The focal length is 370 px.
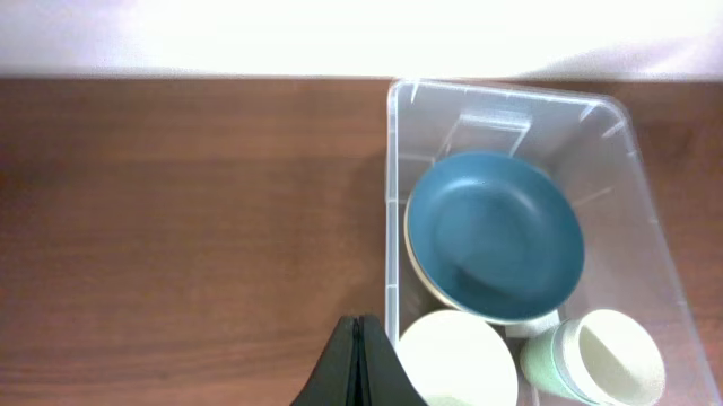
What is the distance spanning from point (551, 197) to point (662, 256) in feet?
0.408

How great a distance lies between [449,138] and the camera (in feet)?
1.580

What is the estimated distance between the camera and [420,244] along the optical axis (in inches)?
16.64

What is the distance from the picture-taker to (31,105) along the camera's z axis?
0.501 m

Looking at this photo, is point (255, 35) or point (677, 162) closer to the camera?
point (255, 35)

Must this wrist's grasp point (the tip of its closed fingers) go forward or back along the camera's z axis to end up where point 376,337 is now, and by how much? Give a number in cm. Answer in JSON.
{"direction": "back", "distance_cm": 1.8}

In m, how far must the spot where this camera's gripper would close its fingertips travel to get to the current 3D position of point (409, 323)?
0.354

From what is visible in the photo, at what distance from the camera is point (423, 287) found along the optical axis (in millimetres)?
449

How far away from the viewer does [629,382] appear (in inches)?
12.24

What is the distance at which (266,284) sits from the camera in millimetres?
432

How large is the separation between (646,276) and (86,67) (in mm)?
757

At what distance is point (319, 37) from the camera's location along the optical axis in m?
0.513

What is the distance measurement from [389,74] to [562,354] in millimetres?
453

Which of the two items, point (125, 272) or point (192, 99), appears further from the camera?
point (192, 99)

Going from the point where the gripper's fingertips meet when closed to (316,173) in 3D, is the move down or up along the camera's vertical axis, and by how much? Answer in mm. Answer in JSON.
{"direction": "up", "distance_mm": 76}

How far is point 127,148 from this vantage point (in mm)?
488

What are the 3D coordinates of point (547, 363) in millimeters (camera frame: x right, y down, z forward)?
(180, 156, 355)

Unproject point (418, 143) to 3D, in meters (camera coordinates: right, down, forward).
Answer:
(0.076, -0.081, 0.495)

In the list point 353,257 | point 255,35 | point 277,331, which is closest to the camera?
point 277,331

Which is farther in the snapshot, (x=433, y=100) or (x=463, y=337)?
(x=433, y=100)

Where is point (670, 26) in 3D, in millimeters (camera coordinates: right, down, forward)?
(463, -267, 546)

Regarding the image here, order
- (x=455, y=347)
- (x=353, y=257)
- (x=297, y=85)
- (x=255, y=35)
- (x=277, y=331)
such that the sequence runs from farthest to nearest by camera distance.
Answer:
1. (x=297, y=85)
2. (x=255, y=35)
3. (x=353, y=257)
4. (x=277, y=331)
5. (x=455, y=347)

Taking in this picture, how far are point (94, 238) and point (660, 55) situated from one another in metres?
0.878

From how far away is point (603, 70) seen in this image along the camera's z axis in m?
0.620

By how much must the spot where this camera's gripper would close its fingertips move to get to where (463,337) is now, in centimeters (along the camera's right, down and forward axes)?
(10.3, 10.2, 27.4)

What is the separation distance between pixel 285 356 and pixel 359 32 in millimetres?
431

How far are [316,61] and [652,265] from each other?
49.1cm
